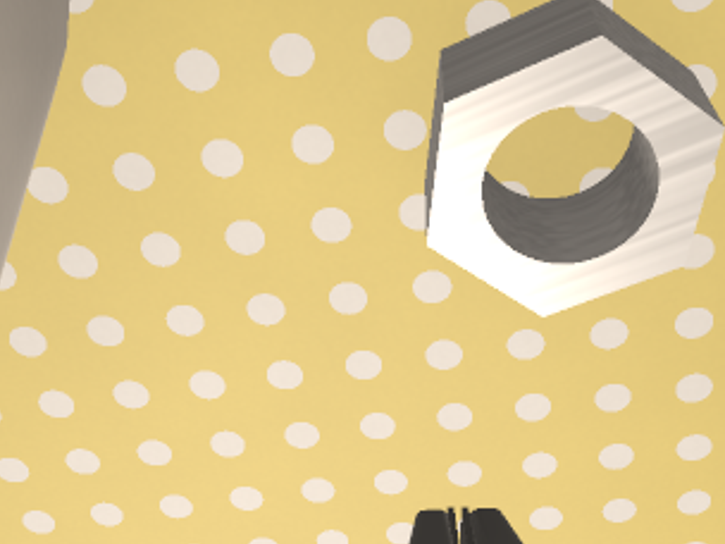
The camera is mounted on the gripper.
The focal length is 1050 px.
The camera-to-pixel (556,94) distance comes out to 3.7 in.
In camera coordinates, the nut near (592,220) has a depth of 4.3 in.
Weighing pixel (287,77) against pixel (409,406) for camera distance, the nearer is pixel (287,77).
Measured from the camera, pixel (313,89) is 4.3 in away.
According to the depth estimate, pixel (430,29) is 4.2 in from the camera.
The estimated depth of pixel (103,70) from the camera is 4.3 in.
